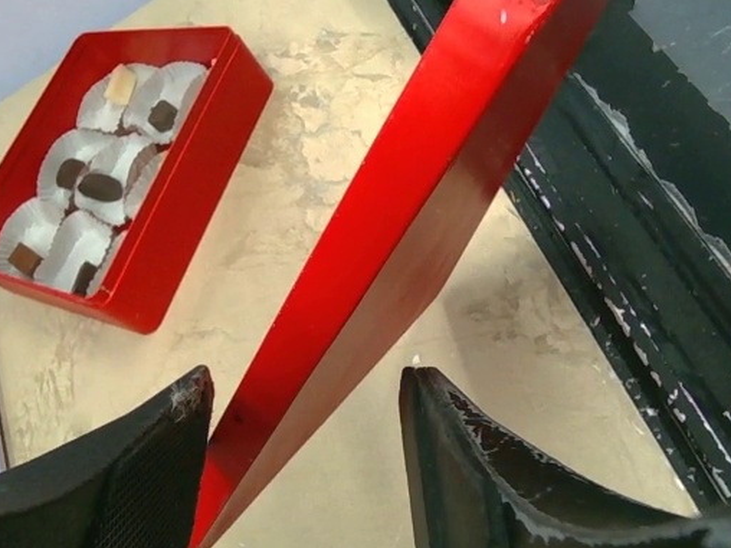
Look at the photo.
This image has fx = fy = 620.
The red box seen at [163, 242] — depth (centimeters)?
around 45.6 centimeters
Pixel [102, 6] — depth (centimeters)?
around 70.3 centimeters
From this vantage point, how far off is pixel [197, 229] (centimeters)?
around 48.6 centimeters
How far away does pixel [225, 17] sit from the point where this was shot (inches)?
around 24.0 inches
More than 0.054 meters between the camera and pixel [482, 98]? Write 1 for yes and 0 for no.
1
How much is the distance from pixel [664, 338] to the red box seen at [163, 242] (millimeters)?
around 339 millimeters
